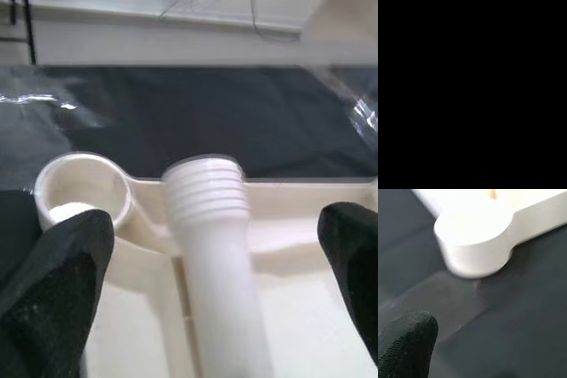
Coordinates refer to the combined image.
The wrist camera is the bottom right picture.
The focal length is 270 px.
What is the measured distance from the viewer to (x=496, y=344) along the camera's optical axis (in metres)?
0.17

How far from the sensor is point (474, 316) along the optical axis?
181mm

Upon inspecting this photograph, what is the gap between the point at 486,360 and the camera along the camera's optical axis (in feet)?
0.52

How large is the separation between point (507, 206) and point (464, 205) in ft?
0.11

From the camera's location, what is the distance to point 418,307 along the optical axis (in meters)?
0.19

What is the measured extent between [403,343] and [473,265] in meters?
0.12

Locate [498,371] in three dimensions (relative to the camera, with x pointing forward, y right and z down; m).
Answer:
(0.153, 0.015, 0.051)

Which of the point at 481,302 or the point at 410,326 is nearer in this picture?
the point at 410,326

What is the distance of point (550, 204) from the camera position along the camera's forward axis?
20.6 cm

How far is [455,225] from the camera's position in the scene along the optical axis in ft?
0.65

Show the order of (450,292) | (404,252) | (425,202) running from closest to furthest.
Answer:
(450,292), (404,252), (425,202)

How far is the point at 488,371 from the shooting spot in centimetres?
15.4

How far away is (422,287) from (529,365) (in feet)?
0.32

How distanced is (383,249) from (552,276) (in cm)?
14.9

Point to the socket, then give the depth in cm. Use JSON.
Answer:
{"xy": [475, 245], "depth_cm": 18.1}

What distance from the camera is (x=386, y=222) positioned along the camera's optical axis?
28.1 centimetres

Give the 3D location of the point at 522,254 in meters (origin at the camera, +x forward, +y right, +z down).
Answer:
(0.216, 0.041, -0.023)

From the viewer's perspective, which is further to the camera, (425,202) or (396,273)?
(425,202)
